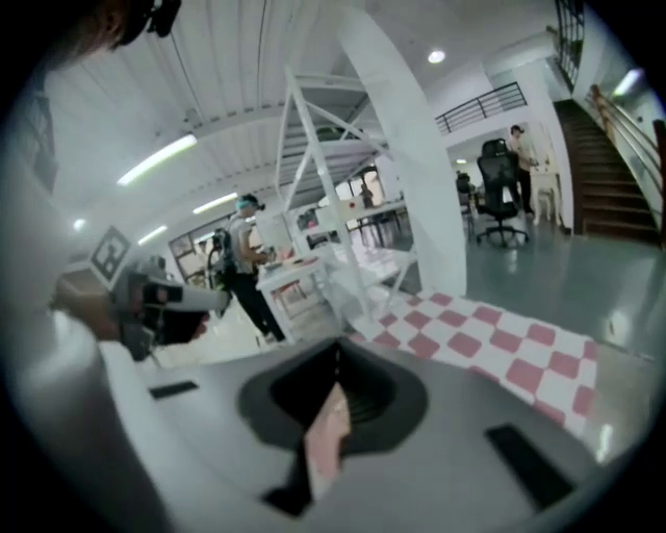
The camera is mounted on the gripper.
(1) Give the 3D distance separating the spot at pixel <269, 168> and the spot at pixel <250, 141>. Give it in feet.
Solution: I get 3.9ft.
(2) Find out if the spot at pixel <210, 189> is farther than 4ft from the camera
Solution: yep
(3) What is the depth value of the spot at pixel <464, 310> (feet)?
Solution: It's roughly 1.4ft from the lens.
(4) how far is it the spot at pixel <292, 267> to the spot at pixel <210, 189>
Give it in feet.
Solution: About 11.1ft apart.
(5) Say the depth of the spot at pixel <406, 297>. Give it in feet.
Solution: About 4.5ft.
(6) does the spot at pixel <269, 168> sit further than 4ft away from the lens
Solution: yep
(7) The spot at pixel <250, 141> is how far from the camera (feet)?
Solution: Somewhere near 7.0ft.
